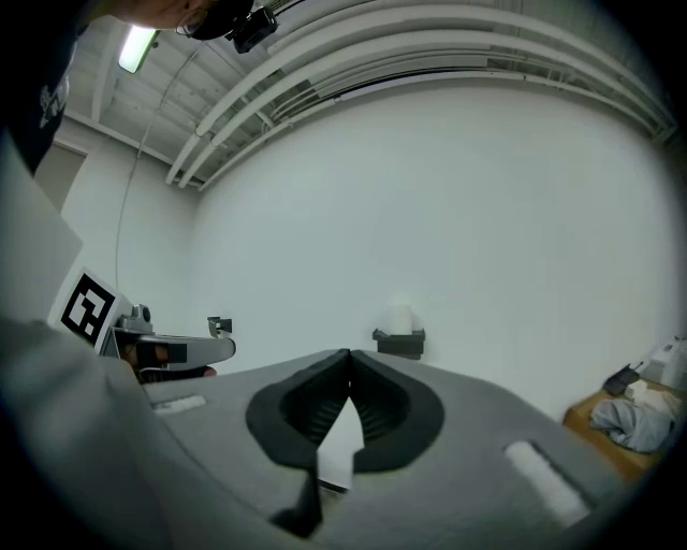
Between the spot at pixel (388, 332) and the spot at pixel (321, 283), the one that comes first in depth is the spot at pixel (388, 332).
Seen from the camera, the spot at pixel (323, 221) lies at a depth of 30 inches.
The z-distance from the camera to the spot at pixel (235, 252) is 41 inches.
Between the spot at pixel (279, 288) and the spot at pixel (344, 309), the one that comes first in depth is the spot at pixel (344, 309).
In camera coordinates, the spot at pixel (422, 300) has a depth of 22 inches.
